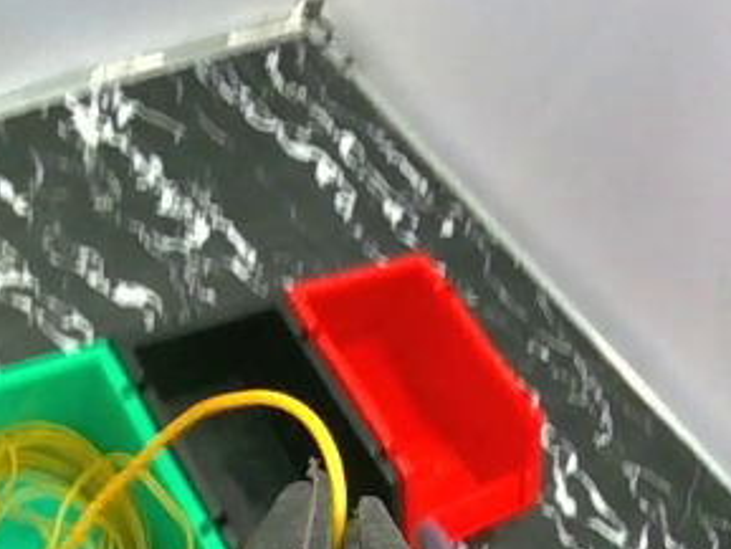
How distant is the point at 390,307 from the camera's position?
0.765 meters

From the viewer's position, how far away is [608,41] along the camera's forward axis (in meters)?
0.852

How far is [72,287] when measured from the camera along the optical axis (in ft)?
2.355

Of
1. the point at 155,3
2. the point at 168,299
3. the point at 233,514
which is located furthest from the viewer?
the point at 155,3

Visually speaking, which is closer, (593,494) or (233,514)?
(233,514)

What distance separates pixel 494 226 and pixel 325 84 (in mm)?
191

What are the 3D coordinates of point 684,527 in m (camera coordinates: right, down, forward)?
(0.235, 0.187, 0.796)

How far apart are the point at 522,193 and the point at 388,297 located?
0.252 metres

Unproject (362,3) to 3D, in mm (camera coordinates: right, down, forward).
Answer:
(-3, -244, 1019)

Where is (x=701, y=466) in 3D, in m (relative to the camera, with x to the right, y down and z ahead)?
(0.262, 0.151, 0.846)

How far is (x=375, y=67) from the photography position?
103.1cm

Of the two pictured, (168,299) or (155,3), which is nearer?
(168,299)

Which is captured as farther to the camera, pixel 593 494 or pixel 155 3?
pixel 155 3

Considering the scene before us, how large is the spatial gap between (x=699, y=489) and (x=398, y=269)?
0.302 metres

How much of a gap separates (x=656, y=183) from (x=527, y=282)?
127mm

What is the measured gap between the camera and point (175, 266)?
0.764 meters

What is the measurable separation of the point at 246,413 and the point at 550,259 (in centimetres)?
35.9

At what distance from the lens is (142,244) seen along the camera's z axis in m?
0.765

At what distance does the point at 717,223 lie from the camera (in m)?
0.833

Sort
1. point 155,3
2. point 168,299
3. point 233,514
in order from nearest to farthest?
point 233,514 < point 168,299 < point 155,3

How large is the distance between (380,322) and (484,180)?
253mm

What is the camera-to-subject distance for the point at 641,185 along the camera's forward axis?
2.857ft

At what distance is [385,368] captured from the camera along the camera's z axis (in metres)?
0.778
